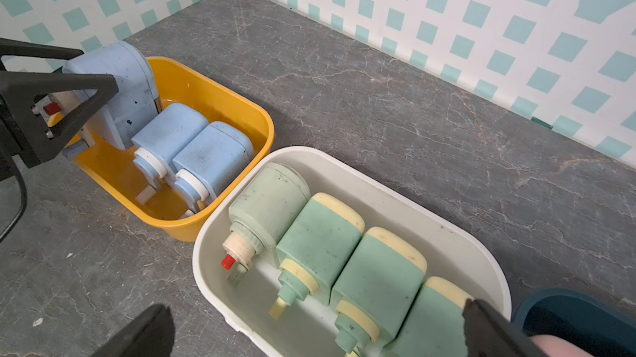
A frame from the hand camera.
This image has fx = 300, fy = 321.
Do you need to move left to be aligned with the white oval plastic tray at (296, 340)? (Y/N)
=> Y
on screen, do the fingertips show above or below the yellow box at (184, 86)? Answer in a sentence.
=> The fingertips appear below the yellow box at (184, 86) in the image.
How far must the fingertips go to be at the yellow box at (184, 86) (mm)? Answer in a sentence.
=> The gap from the gripper tips to the yellow box at (184, 86) is around 388 millimetres.
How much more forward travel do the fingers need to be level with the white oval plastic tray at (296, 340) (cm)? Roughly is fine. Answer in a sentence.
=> Depth-wise, along the approach, the white oval plastic tray at (296, 340) lies in front of the fingers by 11 centimetres.
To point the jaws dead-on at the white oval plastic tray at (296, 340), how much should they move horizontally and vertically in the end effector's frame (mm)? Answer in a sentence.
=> In the end effector's frame, pointing the fingers straight at the white oval plastic tray at (296, 340) calls for a shift of 18 millimetres to the left and 167 millimetres down.
